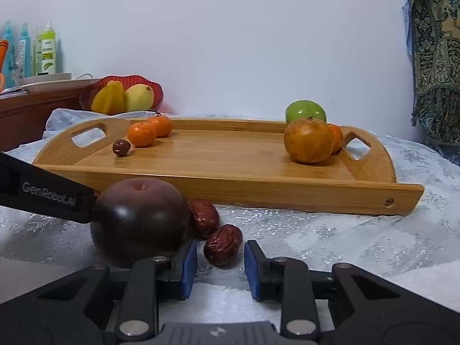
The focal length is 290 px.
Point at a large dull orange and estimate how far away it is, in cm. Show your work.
Position in the image: (308, 137)
Edges: (309, 118), (309, 163)
Size in the image = 163 - 118 = 45 px
True size ≈ 4.6 cm
Distance from the camera = focal length * true size / size in the image = 290 * 4.6 / 45 = 29.6 cm
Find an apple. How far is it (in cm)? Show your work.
Position in the image: (299, 109)
Edges: (285, 112), (324, 110)
Size in the image = sqrt((324 - 285)^2 + (112 - 110)^2) = 39 px
True size ≈ 5.2 cm
Distance from the camera = focal length * true size / size in the image = 290 * 5.2 / 39 = 38.7 cm
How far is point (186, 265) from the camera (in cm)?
10.6
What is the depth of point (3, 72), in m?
0.554
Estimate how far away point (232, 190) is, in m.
0.210
